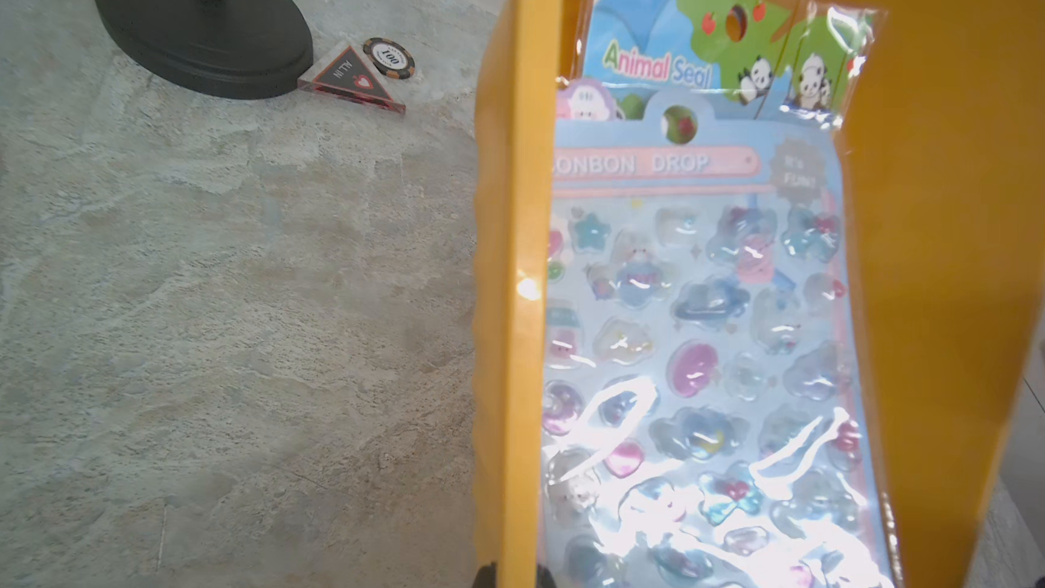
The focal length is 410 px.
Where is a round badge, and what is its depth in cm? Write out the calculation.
Pixel: (384, 51)
Opposite edges: (372, 37), (407, 77)
Apparent size = √((407 - 372)² + (77 - 37)²) = 53 px
True size ≈ 4.1 cm
Distance from the camera = focal length · true size / apparent size = 410 · 4.1 / 53 = 31.7 cm
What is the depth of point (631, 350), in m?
0.127
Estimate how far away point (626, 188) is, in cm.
12.1
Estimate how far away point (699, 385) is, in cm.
13.4
